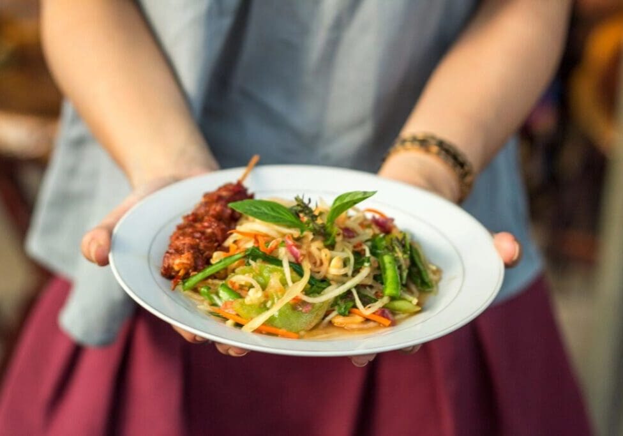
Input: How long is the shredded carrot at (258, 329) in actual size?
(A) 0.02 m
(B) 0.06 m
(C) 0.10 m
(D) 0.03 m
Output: B
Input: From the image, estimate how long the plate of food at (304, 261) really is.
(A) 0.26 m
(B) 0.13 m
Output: A
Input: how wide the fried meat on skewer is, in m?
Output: 0.03 m.
